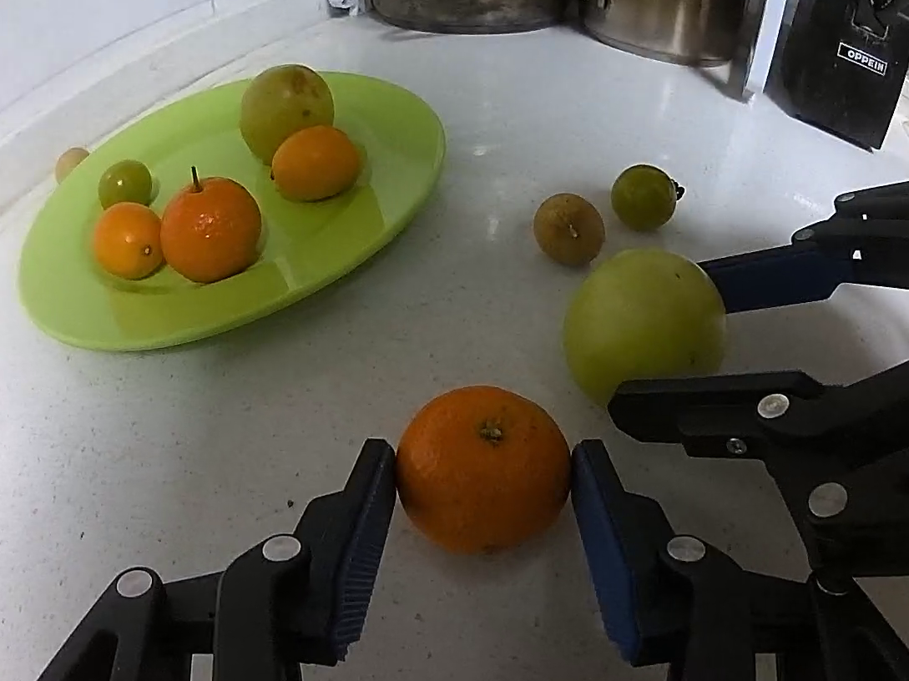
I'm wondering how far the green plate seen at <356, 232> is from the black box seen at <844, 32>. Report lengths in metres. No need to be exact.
0.36 m

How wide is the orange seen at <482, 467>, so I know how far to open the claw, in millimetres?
39 mm

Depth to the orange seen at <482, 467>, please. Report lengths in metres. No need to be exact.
0.10 m

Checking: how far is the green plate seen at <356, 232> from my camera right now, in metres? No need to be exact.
0.18 m

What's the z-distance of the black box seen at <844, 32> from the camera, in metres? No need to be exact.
0.26 m

